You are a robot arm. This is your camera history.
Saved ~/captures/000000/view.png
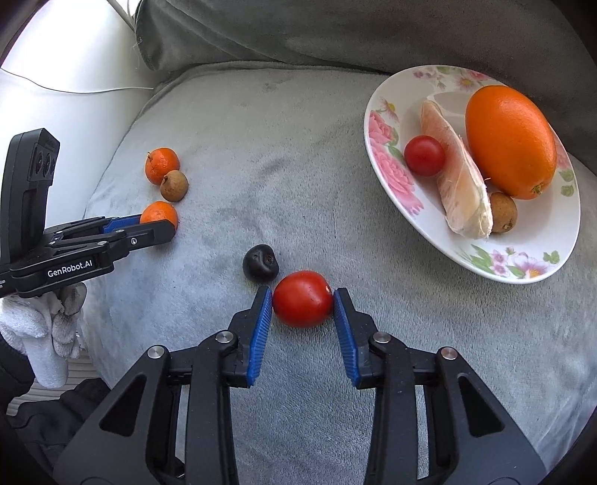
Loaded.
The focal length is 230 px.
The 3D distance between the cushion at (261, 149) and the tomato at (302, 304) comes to 13 centimeters.
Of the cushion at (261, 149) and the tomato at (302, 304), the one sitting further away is the cushion.
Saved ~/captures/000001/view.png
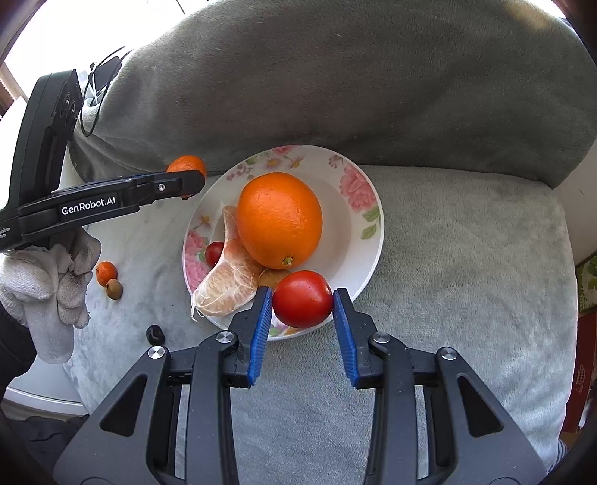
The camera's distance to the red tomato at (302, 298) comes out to 11 centimeters.
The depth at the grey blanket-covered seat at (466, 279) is 14 centimeters.
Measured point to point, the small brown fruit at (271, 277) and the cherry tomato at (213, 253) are 6 centimeters apart.
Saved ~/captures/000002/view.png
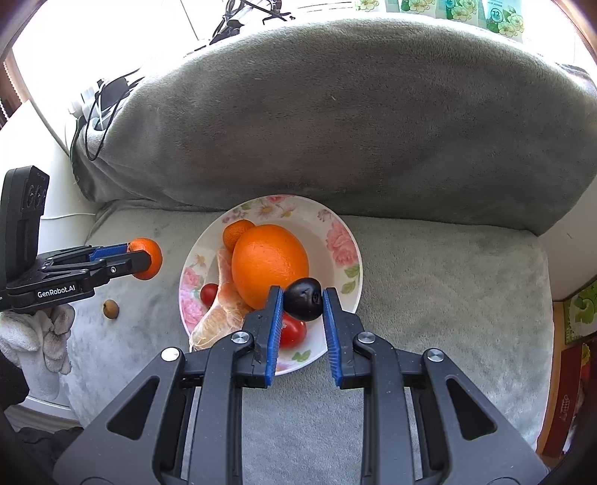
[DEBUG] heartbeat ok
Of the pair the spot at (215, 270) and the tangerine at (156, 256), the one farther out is the spot at (215, 270).
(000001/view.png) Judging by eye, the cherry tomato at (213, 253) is 19 centimeters from the camera.
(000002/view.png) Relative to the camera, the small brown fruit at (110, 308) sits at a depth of 23 centimeters.
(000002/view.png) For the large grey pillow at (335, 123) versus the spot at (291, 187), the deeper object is the spot at (291, 187).
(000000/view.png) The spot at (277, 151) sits 18 centimeters from the camera.
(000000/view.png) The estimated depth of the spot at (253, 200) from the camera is 17 centimeters.
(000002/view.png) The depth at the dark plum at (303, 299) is 11 centimeters.
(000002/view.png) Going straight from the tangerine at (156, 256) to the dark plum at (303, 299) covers 15 centimeters.
